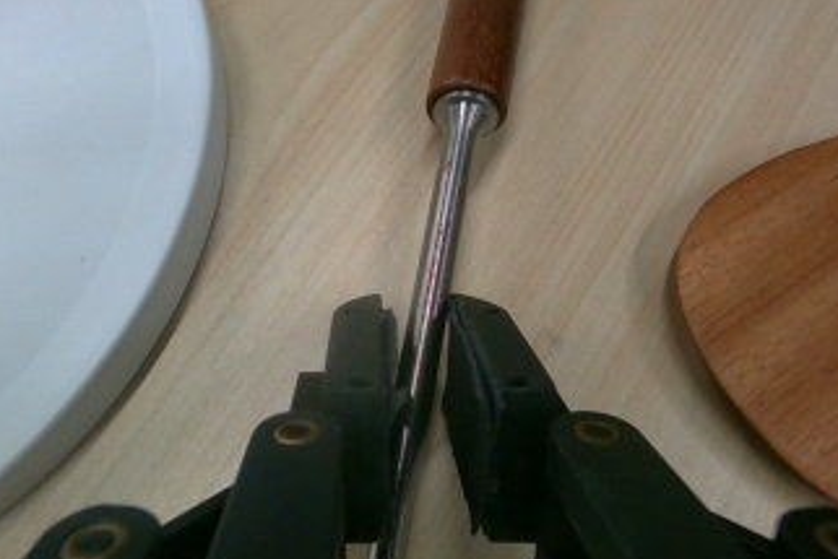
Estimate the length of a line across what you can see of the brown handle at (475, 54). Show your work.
Actual span ≈ 1.4 cm
Endpoints: (440, 49), (514, 60)
Apparent span = sqrt((514 - 440)^2 + (60 - 49)^2) = 75 px
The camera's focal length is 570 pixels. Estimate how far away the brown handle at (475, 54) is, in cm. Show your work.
Depth = focal length * actual span / apparent span = 570 * 1.4 / 75 = 10.6 cm
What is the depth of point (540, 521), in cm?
7.3
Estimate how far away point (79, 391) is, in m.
0.103
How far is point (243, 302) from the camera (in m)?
0.120
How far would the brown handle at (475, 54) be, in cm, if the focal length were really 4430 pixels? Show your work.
Depth = focal length * actual span / apparent span = 4430 * 1.4 / 75 = 82.7 cm
